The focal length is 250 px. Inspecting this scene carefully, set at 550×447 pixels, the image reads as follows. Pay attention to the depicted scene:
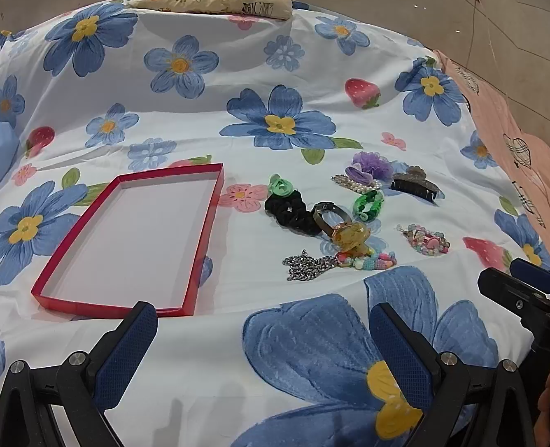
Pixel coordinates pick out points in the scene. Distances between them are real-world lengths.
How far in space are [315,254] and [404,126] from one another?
1.895 ft

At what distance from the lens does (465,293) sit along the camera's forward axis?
0.760 ft

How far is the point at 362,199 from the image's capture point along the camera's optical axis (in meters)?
0.372

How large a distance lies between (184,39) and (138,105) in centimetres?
20.1

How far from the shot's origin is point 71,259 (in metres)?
0.265

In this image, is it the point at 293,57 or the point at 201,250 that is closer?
the point at 201,250

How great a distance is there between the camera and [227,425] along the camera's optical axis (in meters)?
0.130

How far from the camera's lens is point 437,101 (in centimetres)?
60.7

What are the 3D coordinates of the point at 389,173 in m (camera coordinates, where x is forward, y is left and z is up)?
(0.449, -0.221, 0.098)

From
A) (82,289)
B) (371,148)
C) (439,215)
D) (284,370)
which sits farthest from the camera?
(371,148)

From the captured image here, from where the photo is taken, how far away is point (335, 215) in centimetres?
35.8

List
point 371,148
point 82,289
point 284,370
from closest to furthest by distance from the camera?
point 284,370, point 82,289, point 371,148

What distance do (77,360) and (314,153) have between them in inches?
19.50

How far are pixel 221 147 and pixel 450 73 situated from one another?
32.99 inches

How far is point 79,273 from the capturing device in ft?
0.819

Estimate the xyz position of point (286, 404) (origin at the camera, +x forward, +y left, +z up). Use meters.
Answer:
(0.148, -0.010, -0.128)

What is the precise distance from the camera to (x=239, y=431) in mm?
128

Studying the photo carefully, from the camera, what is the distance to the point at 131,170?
46.0cm

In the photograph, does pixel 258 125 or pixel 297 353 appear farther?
pixel 258 125

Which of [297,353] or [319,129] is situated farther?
[319,129]

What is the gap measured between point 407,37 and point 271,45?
60.1cm

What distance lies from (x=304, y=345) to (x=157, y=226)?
25.4 cm

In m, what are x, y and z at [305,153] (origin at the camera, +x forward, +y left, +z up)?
(0.486, -0.060, 0.137)
